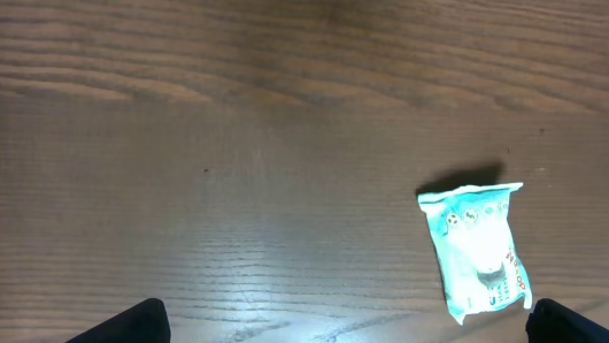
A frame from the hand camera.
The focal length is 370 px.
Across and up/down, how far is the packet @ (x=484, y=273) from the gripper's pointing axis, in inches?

4.7in to the right and 5.2in down

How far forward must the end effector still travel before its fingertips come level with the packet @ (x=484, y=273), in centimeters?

18.5cm

